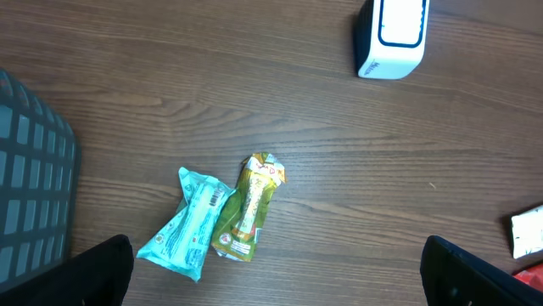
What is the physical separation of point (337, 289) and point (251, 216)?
0.558 feet

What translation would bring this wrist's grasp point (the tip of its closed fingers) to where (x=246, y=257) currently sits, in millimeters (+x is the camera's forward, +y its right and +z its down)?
(257, -33, 99)

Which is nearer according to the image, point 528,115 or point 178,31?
point 178,31

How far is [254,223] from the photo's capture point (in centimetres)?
35.2

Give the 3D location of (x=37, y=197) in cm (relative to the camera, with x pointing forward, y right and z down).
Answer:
(25.9, -22.4, 4.1)

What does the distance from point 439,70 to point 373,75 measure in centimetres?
14.2

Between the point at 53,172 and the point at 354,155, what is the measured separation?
38.7cm

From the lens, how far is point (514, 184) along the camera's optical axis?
0.476m

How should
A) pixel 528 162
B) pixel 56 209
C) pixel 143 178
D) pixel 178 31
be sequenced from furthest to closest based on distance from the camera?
pixel 528 162 → pixel 178 31 → pixel 143 178 → pixel 56 209

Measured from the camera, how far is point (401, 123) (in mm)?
458

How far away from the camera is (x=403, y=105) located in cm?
46.5

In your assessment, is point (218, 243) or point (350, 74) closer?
point (218, 243)

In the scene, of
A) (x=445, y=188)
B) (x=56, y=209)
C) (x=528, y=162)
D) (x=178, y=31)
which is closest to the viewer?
(x=56, y=209)

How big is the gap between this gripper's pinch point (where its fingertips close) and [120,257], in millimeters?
49

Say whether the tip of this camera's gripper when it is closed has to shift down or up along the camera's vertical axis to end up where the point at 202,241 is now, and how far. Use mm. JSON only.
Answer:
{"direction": "down", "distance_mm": 76}

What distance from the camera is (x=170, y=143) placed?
39.0 cm

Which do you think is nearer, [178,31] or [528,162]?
[178,31]

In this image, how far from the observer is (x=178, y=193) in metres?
0.379

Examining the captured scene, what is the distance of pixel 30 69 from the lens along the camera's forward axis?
1.233 feet

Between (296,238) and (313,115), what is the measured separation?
188 millimetres

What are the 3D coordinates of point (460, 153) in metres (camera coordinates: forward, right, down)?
(0.468, 0.321, -0.001)

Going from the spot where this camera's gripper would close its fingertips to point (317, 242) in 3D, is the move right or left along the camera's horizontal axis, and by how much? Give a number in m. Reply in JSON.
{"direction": "right", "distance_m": 0.066}

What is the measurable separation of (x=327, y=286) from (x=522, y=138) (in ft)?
1.467

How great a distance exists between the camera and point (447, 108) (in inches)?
18.89

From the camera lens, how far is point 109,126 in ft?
1.246

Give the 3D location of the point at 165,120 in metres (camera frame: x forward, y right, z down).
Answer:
(0.394, -0.153, -0.048)

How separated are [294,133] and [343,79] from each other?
126 millimetres
